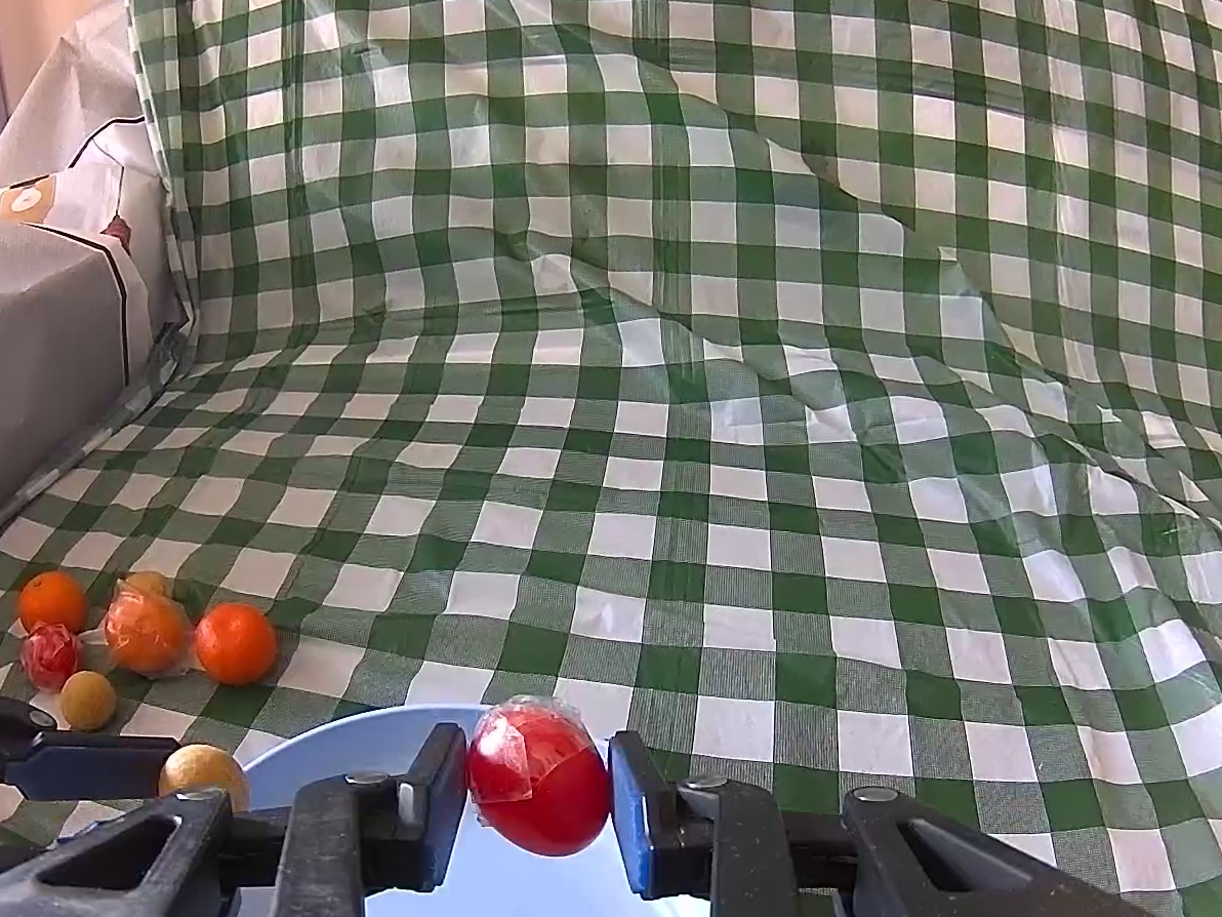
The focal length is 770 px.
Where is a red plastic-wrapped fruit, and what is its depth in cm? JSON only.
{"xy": [537, 778], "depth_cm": 12.6}
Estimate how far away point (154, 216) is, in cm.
52.2
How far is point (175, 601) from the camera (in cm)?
36.6
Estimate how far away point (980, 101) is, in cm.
42.5
